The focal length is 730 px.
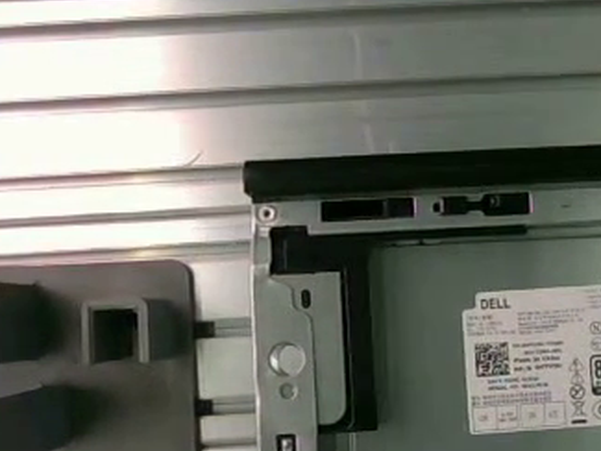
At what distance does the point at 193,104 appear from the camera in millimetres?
394

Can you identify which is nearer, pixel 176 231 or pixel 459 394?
pixel 459 394

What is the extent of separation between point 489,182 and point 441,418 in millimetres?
71

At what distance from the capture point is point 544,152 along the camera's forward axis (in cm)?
20.4

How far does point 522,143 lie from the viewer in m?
0.375

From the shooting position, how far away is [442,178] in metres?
0.206

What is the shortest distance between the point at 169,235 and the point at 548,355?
0.229 meters

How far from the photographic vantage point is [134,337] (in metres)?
0.366

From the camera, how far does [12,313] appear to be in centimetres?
36.0

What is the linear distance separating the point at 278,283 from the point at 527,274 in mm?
74

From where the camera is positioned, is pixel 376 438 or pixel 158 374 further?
pixel 158 374

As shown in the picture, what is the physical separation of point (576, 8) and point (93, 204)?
10.73 inches

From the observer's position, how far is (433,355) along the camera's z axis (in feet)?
0.700

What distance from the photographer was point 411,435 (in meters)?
0.212

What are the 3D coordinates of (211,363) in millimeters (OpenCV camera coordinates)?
(-45, 71, 378)

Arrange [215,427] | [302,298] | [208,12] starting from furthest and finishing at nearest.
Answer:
1. [208,12]
2. [215,427]
3. [302,298]

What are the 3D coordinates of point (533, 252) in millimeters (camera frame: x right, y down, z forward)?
(70, 8, 213)

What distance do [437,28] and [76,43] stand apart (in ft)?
0.618

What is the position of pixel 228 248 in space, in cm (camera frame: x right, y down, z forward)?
(-3.6, 1.2, 38.4)

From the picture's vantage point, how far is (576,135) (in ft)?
1.225

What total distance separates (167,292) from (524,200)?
22.1 centimetres

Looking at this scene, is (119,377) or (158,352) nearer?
(158,352)

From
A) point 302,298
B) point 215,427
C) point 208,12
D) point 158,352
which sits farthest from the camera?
point 208,12
